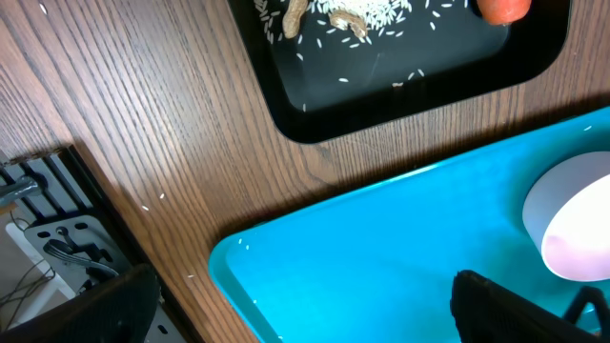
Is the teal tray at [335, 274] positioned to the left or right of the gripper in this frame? right
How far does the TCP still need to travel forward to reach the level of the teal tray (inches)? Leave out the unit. 7.0
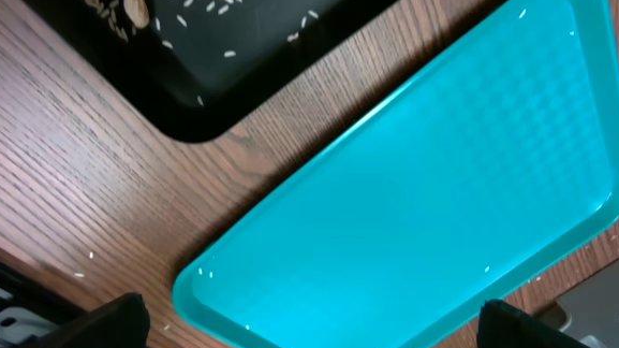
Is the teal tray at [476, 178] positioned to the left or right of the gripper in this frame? right
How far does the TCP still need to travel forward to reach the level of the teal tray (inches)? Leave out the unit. 8.7
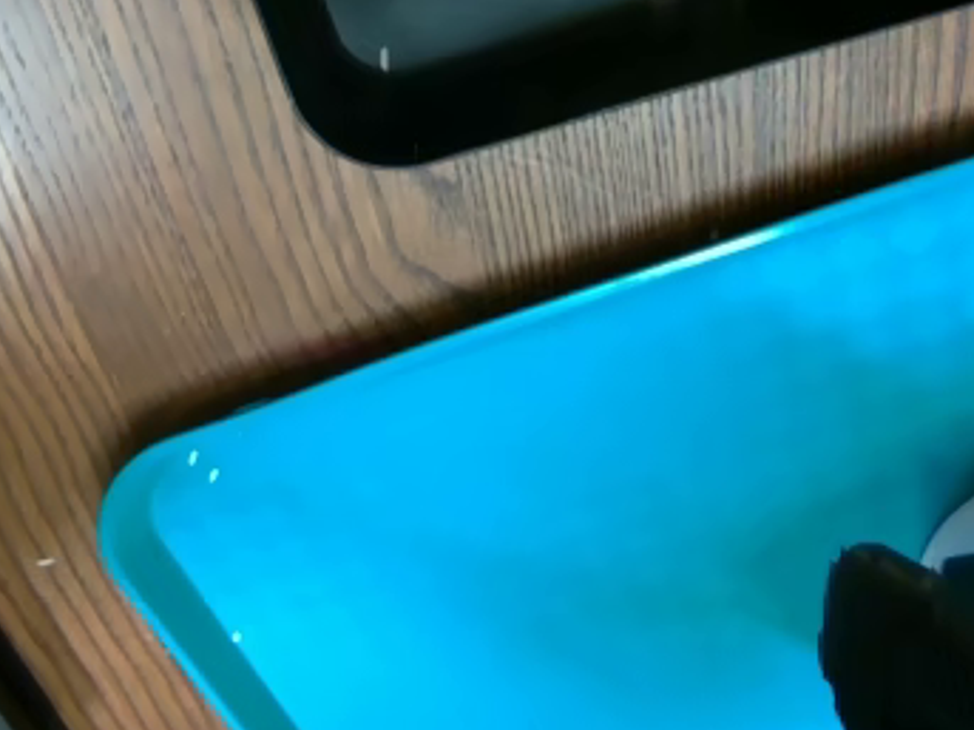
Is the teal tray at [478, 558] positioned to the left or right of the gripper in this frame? right
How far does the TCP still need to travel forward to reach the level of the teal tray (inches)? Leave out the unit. 7.0
